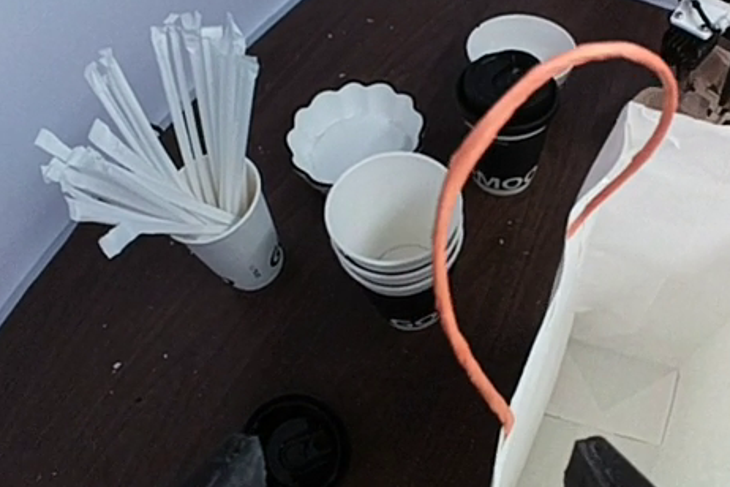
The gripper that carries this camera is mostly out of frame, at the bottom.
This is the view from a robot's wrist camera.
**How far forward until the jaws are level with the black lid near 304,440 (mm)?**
200 mm from the fingertips.

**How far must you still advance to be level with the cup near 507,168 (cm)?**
37.1 cm in the pointing direction.

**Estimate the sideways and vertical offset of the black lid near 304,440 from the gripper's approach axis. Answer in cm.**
Go 8.6 cm left and 24.3 cm down.

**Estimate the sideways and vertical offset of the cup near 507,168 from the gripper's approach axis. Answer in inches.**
Move 3.2 in right and 3.4 in down.

